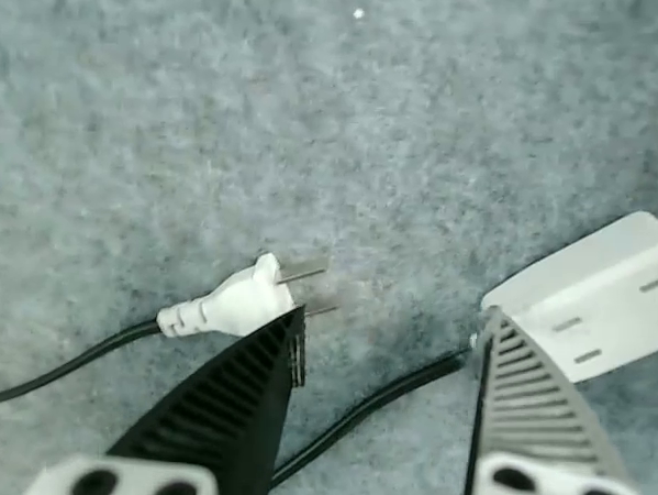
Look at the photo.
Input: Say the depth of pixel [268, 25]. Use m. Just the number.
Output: 0.117
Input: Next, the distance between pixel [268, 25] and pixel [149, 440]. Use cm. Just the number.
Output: 9.2
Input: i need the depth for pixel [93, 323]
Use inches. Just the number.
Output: 6.0
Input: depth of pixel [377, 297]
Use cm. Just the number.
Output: 14.6
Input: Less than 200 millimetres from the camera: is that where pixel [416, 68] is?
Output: yep
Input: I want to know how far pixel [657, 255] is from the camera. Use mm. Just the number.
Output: 118
